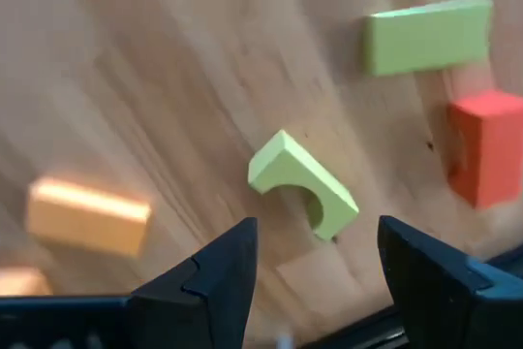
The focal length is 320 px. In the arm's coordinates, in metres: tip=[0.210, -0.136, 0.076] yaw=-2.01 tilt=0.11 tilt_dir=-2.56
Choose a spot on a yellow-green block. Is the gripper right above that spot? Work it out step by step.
Yellow-green block: pixel (282, 165)
Spot straight below the gripper: (300, 163)
Error right in the image ≈ -0.009 m
Error up in the image ≈ 0.000 m
Image right, in the arm's axes = (cos(yaw), sin(yaw)) = (cos(-2.01), sin(-2.01)) = (-0.425, -0.905)
Image up, in the arm's axes = (-sin(yaw), cos(yaw)) = (0.905, -0.425)
Move = error right × image right + error up × image up = -0.009 × (-0.425, -0.905) + 0.000 × (0.905, -0.425) = (0.004, 0.008) m
Goal = tip + move = (0.210, -0.136) + (0.004, 0.008) = (0.214, -0.128) m
Length of the move = √(0.004² + 0.008²) = 0.009 m
Lined up (within 0.02 m)? 0.009 < 0.02, so yes
